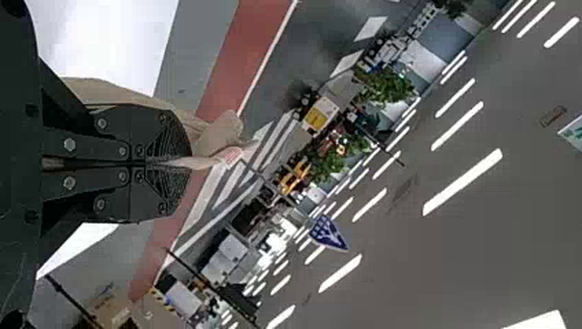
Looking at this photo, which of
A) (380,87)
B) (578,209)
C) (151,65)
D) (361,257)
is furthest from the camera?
(380,87)

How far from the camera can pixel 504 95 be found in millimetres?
4846

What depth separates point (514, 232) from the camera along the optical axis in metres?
2.398

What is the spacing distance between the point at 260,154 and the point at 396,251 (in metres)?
3.226

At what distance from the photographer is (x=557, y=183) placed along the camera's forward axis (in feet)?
7.749

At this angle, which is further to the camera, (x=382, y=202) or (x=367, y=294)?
(x=382, y=202)

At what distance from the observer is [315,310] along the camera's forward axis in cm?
534.4

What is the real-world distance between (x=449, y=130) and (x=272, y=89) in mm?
3917

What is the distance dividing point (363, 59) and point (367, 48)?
59.6 cm

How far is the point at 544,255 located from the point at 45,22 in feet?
8.870

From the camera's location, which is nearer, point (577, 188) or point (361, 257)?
point (577, 188)

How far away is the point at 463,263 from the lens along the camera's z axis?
8.815 ft

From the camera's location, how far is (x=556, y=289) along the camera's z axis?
1.746m

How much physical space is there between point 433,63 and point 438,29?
4.617 ft

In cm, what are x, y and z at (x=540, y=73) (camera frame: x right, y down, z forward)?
(359.0, -130.0, 424.2)

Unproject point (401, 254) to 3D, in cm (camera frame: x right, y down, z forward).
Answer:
(148.1, 122.6, 397.8)

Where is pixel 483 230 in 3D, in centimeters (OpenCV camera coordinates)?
(181.0, 63.8, 276.9)

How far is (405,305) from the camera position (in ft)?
9.946

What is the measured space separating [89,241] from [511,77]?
6467mm

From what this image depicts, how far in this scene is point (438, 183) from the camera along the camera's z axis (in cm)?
460.6

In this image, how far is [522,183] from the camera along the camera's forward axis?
2.761m

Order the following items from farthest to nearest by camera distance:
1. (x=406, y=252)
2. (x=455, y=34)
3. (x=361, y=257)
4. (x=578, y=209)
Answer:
1. (x=455, y=34)
2. (x=361, y=257)
3. (x=406, y=252)
4. (x=578, y=209)
